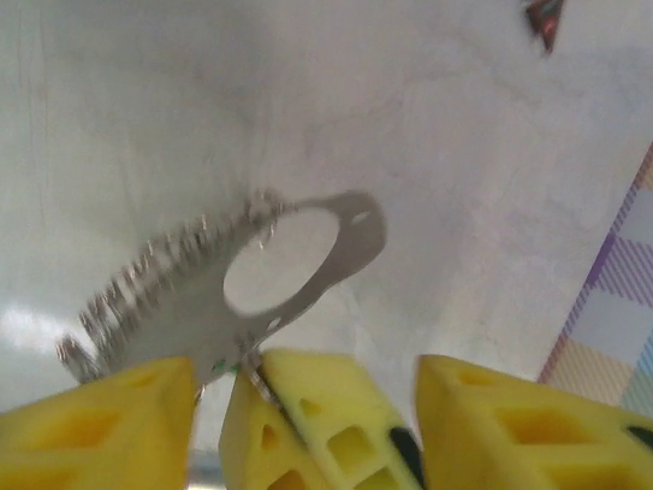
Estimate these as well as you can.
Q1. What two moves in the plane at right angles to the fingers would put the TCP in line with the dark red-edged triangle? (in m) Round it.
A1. 0.22 metres to the right, 0.05 metres up

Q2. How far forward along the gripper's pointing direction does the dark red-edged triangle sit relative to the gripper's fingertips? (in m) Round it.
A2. about 0.38 metres

